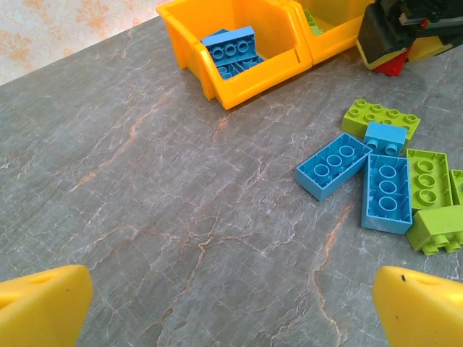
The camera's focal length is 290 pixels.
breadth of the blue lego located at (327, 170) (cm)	3
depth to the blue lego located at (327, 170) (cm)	25
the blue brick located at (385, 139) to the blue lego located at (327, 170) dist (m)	0.06
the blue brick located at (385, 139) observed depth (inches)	10
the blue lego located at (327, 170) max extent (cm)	7
